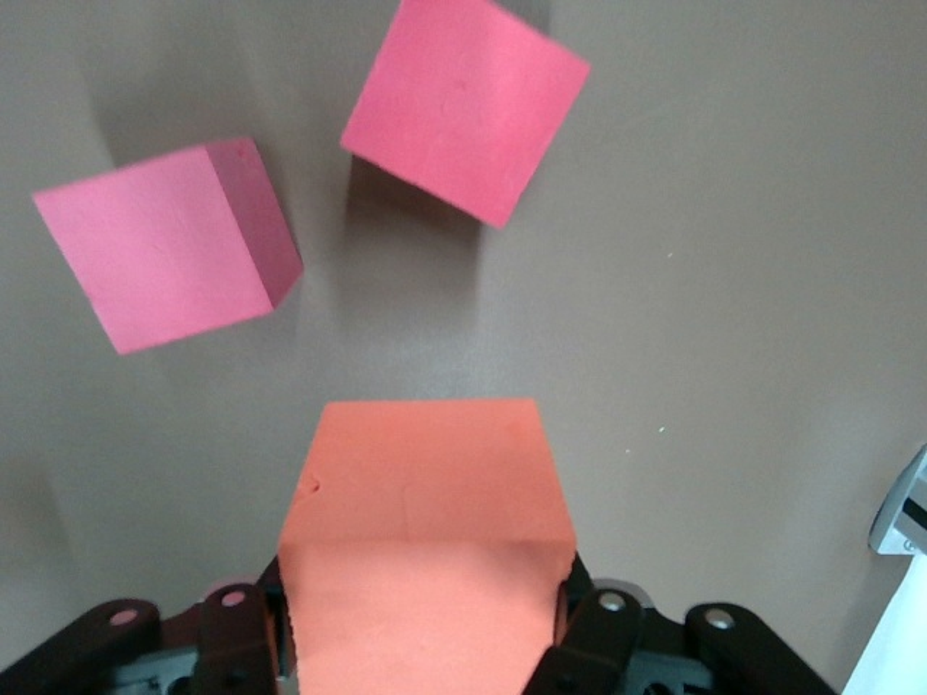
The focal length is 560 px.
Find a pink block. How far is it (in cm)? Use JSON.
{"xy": [175, 242], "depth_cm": 19.0}
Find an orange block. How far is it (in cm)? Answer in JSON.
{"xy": [429, 539], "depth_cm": 11.4}
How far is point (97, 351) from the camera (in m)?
0.262
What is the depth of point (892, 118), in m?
0.253
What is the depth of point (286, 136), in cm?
23.3
